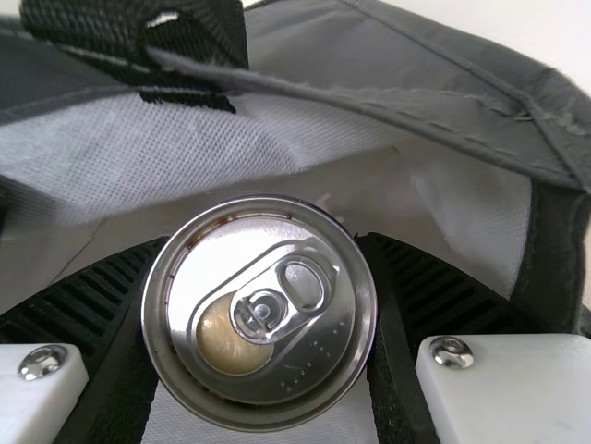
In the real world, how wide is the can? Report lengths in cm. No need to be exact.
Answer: ~5 cm
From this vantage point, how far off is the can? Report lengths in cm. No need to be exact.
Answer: ~8 cm
